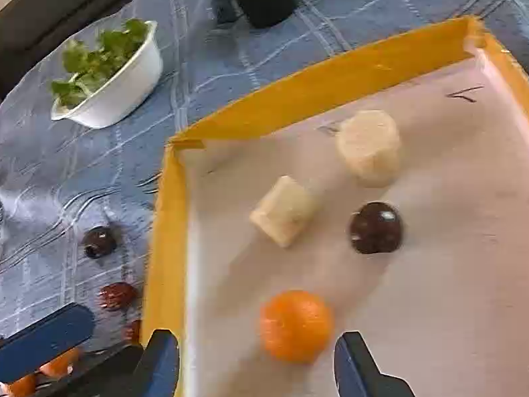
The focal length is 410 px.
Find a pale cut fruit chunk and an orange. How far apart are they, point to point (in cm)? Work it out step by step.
Pale cut fruit chunk: pixel (284, 211), depth: about 22.9 cm
Orange: pixel (295, 320), depth: about 19.2 cm
Gap in the image plane: about 5.4 cm
Depth gap = 22.9 - 19.2 = 3.7 cm
Distance = sqrt(gap in the image plane^2 + depth gap^2) = sqrt(5.4^2 + 3.7^2) = 6.5 cm
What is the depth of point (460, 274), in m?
0.185
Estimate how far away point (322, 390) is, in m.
0.196
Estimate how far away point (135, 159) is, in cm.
38.2
